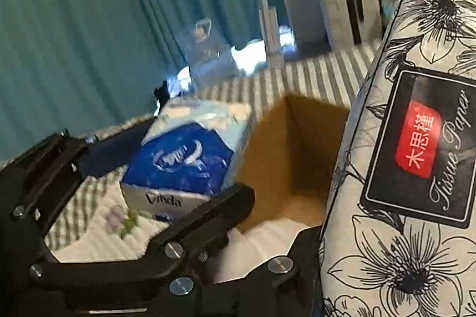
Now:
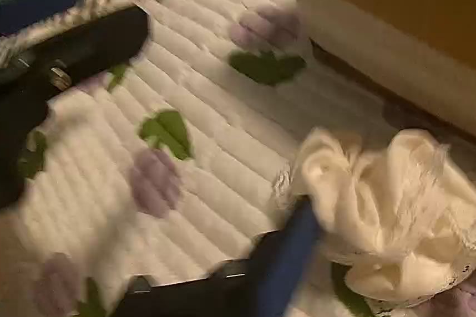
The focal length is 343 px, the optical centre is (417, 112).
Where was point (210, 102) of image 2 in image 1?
out of view
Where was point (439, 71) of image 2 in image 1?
out of view
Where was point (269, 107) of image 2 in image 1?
out of view
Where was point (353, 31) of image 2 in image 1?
out of view
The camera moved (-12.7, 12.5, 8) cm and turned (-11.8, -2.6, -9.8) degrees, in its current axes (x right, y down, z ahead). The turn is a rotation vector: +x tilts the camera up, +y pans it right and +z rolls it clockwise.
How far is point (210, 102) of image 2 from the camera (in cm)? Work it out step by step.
Match in image 1: out of view, so can't triangulate
Estimated depth ~ 17.7 cm
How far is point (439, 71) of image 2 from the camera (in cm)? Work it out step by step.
Match in image 1: out of view, so can't triangulate
Estimated depth ~ 13.9 cm
